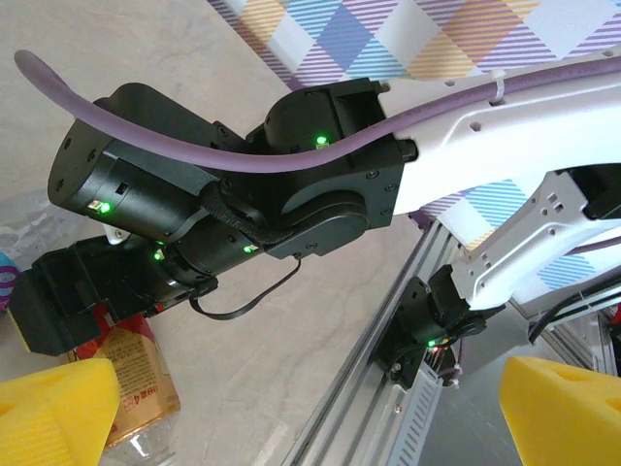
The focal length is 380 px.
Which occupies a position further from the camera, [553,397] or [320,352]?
[320,352]

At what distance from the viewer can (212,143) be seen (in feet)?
0.64

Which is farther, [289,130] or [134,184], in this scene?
[289,130]

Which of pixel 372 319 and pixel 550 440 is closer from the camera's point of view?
pixel 550 440

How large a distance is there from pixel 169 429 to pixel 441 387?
0.39 meters

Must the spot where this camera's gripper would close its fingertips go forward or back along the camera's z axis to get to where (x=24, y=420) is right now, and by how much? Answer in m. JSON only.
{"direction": "back", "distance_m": 0.029}

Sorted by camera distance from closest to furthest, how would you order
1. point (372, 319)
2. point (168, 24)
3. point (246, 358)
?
point (246, 358)
point (372, 319)
point (168, 24)

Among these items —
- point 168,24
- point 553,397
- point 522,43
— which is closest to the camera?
point 553,397

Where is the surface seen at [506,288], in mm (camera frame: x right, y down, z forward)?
(230, 62, 432)

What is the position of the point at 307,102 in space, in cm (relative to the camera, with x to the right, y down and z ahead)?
(0.1, -7.0, 20.2)

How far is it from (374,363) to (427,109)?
1.298 ft

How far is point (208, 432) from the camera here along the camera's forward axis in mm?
351

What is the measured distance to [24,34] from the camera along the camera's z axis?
47.4cm

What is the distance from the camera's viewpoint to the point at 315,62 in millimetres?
796

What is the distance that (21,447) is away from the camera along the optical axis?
0.06 meters

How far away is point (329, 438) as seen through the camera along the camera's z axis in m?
0.41

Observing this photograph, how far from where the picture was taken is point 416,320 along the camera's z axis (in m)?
0.53

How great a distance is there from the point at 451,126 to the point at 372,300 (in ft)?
1.35

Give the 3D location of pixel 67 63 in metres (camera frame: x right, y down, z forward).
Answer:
(-0.307, -0.221, 0.488)

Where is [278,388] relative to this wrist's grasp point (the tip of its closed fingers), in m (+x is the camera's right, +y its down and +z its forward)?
(-0.029, 0.133, 0.321)

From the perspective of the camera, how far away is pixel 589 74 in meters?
0.20

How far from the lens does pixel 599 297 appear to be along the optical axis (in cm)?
69.9

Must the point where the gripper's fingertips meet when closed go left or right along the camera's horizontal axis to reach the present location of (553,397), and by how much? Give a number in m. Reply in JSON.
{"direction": "right", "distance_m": 0.048}

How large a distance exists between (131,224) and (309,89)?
4.56 inches

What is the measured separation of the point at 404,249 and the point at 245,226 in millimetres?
538

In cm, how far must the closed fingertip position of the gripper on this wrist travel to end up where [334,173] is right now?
10.9

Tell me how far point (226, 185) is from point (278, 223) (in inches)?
1.28
